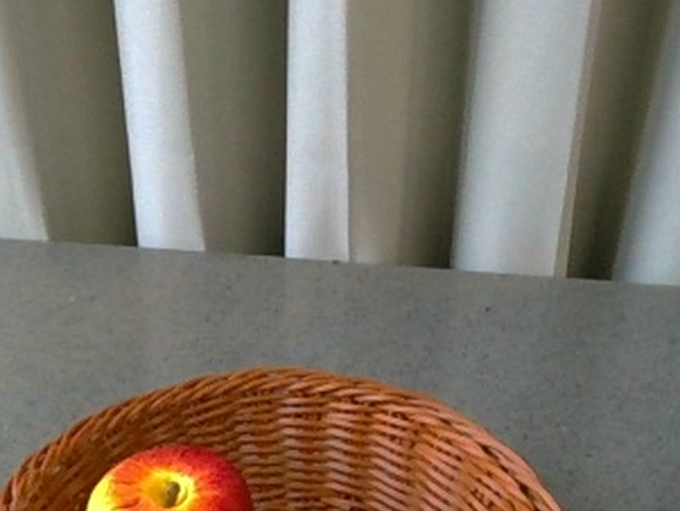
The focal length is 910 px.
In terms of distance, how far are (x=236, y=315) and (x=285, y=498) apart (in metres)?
0.214

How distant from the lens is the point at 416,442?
1.345ft

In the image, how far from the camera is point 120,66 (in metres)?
0.685

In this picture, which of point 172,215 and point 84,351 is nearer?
point 84,351

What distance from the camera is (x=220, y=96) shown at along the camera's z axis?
2.164 ft

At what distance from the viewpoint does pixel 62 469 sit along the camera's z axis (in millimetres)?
379

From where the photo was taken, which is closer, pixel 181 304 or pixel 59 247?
pixel 181 304

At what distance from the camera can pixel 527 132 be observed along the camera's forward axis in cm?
64.3

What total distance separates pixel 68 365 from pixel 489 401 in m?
0.265

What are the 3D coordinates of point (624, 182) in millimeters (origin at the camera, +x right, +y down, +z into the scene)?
(209, -53, 691)

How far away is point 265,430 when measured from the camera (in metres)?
0.433

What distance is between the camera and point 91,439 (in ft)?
1.291

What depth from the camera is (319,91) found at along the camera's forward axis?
2.079 ft

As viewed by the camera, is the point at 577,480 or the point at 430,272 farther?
the point at 430,272

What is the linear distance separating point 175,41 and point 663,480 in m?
0.413

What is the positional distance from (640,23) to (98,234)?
0.444 m

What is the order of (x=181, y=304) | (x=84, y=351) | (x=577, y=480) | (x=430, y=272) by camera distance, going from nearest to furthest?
(x=577, y=480) < (x=84, y=351) < (x=181, y=304) < (x=430, y=272)

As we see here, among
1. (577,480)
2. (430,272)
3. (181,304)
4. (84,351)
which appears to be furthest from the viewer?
(430,272)

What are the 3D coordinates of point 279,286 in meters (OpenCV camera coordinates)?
(-0.046, 0.023, 0.671)

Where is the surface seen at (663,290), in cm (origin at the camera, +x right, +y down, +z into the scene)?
(23.7, 2.7, 68.1)

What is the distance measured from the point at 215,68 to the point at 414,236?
199mm

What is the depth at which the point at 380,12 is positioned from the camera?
0.605 meters

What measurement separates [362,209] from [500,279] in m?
0.116
